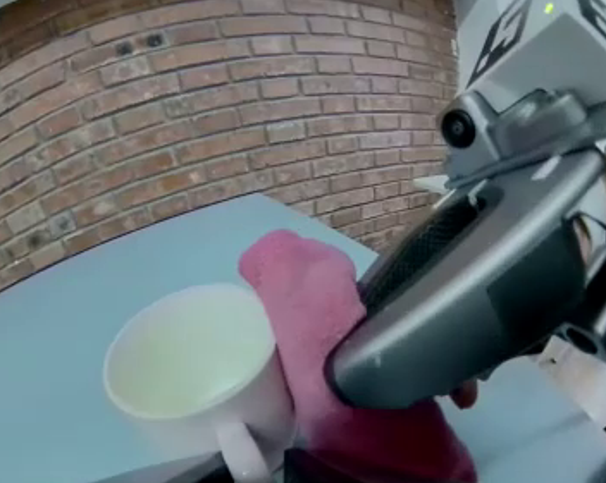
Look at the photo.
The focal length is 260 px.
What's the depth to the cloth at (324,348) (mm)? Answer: 74 millimetres
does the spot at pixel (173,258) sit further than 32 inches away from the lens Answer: no
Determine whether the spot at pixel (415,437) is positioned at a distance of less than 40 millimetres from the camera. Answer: no
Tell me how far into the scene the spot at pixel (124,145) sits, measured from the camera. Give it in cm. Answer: 53.3 centimetres
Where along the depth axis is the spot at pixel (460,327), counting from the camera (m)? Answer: 0.057 metres
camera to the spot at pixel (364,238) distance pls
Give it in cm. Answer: 96.4 centimetres
